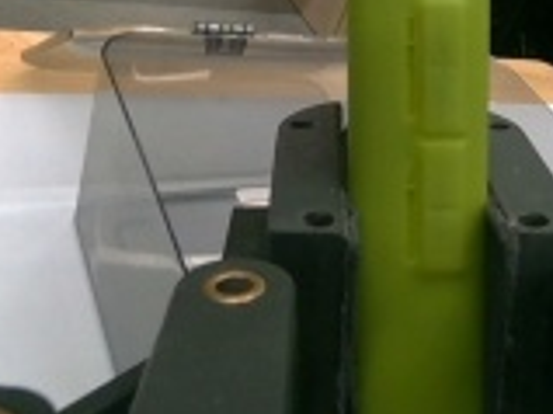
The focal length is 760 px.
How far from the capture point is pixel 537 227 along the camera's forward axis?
0.080m

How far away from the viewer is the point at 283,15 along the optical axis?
1.931 metres

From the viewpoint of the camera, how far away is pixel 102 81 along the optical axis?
0.307 meters

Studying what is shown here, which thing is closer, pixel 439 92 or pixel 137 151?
pixel 439 92

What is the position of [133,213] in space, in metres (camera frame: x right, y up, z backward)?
(-0.051, -0.002, -0.280)

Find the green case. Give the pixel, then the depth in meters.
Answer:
[415, 126], 0.082 meters

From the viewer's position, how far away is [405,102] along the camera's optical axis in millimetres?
82

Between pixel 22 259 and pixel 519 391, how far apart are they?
301 mm

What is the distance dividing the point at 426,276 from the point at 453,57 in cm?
2.4

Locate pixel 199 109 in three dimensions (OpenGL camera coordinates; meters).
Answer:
(-0.038, 0.049, -0.378)

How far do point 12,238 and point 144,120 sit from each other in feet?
0.266

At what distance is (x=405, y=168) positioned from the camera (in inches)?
3.27

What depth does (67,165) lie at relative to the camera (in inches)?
15.74

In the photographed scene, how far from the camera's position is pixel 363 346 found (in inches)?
3.45

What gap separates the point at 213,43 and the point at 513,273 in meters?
0.288

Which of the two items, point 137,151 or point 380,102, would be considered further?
point 137,151

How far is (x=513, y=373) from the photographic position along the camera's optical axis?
0.268 feet
